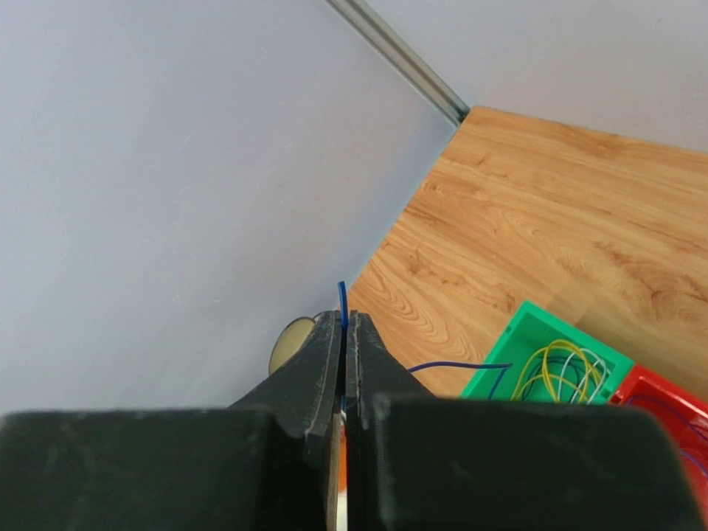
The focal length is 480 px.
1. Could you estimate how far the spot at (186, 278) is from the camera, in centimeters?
That's 76.5 cm.
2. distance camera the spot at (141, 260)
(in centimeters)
The camera is 72.3 cm from the spot at (141, 260).
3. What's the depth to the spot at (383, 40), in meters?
Somewhere near 0.723 m.
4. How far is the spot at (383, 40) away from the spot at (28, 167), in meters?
Straight line: 0.530 m.
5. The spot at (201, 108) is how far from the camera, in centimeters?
Approximately 66.9 cm.
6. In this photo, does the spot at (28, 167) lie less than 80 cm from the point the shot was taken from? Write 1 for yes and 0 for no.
1
